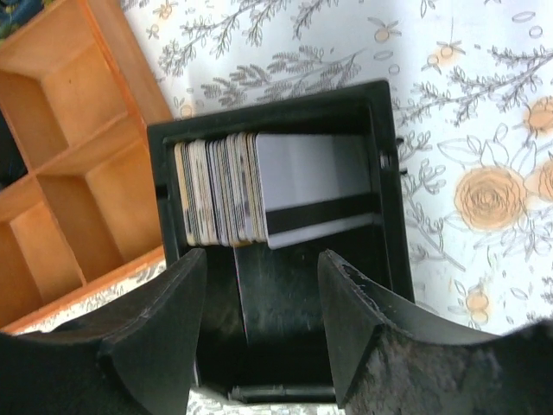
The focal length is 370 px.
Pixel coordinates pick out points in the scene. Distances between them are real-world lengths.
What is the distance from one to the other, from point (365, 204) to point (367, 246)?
0.032 m

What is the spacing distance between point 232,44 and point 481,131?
16.9 cm

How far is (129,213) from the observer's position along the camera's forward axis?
0.277m

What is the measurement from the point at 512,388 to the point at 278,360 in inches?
8.93

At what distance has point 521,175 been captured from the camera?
0.742ft

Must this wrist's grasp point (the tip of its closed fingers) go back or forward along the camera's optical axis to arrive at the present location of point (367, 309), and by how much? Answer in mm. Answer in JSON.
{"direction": "back", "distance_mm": 64}

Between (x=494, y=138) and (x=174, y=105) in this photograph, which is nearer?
(x=494, y=138)

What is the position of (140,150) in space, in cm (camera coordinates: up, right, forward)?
(4.1, -10.0, 27.1)

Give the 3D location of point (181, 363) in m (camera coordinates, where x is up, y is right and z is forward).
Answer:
(-0.044, -0.027, 0.103)

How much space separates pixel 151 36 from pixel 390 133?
0.195 meters

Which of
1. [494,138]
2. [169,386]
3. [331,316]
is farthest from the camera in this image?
[494,138]

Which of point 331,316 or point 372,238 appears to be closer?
point 331,316

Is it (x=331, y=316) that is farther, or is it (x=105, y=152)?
(x=105, y=152)

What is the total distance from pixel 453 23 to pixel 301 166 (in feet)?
0.438

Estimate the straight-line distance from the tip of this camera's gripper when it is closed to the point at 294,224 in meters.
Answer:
0.044

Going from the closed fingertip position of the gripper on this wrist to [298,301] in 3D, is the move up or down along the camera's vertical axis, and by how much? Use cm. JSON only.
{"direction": "down", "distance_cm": 4.4}

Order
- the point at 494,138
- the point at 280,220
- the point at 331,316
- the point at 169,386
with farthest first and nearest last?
the point at 494,138 > the point at 280,220 > the point at 331,316 > the point at 169,386

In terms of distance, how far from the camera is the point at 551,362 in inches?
1.33

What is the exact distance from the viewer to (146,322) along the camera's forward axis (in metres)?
0.076

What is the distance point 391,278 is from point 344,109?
0.080 m

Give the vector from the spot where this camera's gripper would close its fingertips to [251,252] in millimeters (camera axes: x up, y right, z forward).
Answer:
(-11, -12, 112)

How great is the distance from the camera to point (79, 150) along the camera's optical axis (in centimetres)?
24.0

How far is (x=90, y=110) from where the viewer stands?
0.908ft

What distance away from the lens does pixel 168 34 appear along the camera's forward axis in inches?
10.38

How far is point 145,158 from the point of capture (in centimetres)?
27.1

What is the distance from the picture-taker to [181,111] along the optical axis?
0.266 meters

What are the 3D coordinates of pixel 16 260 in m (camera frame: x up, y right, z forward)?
(-0.043, -0.211, 0.293)
